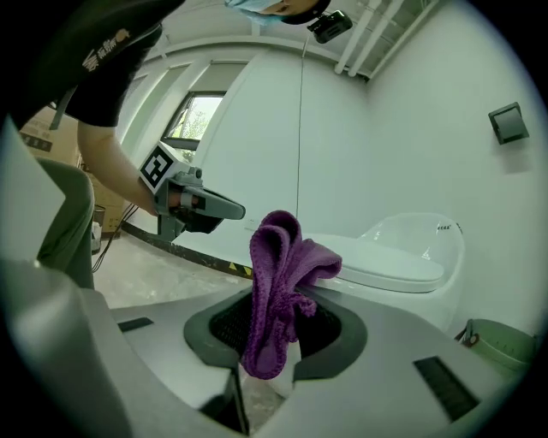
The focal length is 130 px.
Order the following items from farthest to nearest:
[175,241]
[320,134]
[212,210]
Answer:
1. [320,134]
2. [175,241]
3. [212,210]

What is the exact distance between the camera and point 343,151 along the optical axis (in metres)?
1.007

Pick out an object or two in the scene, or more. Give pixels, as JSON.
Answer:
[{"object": "toilet", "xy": [402, 256]}, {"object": "purple cloth", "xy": [278, 291]}]

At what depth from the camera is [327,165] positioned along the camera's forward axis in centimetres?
98.8

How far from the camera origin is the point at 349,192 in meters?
1.000

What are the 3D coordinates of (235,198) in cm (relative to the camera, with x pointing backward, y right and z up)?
(-92.8, -30.3, 14.9)

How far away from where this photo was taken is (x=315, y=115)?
994mm

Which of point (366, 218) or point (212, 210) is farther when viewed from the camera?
point (366, 218)

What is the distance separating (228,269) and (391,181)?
1.425m

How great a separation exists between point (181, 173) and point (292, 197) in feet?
2.744

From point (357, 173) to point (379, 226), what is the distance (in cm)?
73.4

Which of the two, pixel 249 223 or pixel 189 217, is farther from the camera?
pixel 249 223

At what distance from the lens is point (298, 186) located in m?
0.964

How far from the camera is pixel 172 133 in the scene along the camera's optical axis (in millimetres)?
1192

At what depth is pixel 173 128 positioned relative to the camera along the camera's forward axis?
1173 millimetres

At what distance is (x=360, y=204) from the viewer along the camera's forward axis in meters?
1.007

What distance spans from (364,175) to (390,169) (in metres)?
0.246

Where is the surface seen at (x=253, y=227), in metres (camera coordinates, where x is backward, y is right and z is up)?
(-0.939, -0.168, -0.061)
